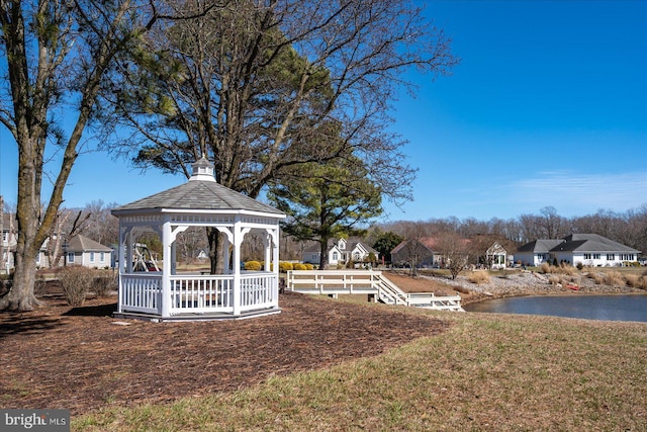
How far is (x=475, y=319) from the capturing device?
40.6 ft

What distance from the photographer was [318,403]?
5.75 metres

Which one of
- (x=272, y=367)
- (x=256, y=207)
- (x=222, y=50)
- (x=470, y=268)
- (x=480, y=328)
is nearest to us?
(x=272, y=367)

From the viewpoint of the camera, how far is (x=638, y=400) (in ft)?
19.5

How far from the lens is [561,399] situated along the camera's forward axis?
5.96 meters

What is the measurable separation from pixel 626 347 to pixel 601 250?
72365 mm

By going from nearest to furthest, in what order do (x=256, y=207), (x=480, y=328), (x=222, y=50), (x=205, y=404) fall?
(x=205, y=404) < (x=480, y=328) < (x=256, y=207) < (x=222, y=50)

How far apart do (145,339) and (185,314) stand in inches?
97.2

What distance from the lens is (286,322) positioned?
1148cm

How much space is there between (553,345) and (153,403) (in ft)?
22.0

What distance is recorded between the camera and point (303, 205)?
31.1 m

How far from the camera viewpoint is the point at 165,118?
17.8m

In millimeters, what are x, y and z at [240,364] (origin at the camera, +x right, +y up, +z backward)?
(-1220, -2175, -7445)

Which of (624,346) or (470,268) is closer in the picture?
(624,346)

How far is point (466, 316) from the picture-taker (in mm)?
13234

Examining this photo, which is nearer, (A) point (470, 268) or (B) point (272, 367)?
(B) point (272, 367)

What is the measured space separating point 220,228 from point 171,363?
486 centimetres

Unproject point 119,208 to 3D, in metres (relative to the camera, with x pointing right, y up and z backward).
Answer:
(-5.05, 0.18, -12.62)

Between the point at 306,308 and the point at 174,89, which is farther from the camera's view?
the point at 174,89

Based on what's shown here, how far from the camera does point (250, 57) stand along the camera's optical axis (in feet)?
53.2

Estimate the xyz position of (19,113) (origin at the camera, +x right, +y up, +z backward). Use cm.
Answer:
(-791, 266, -1324)

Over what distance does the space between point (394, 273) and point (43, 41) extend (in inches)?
1417

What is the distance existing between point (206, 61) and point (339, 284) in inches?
453
